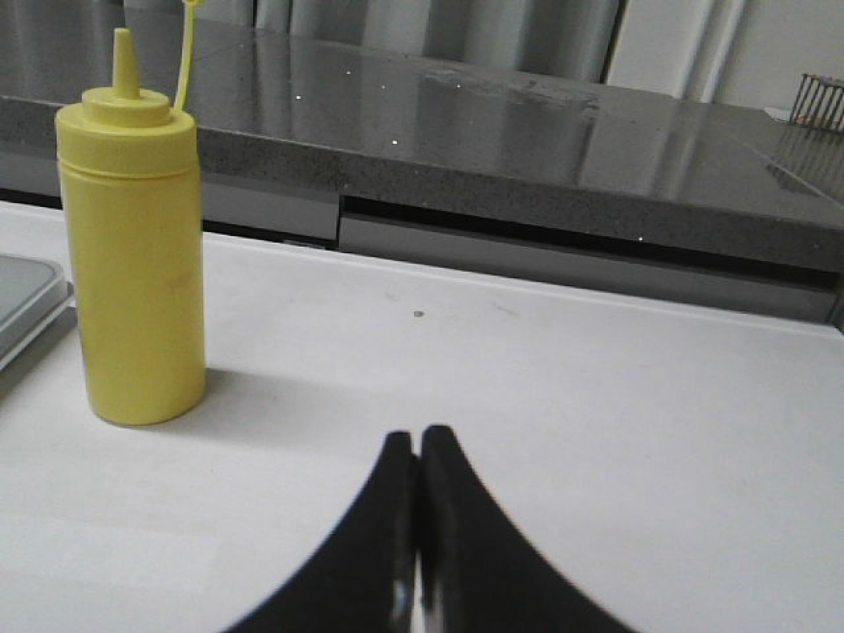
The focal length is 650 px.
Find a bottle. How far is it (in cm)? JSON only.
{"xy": [127, 145], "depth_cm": 28.2}
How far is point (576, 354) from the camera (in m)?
0.49
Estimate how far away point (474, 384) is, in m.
0.44
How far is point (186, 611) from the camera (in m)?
0.27
